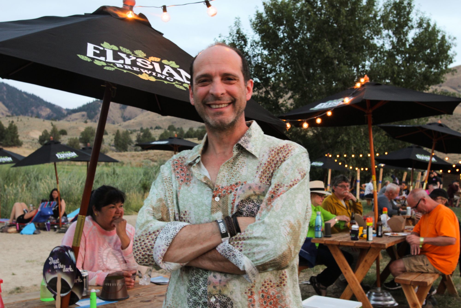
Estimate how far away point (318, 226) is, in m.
5.676
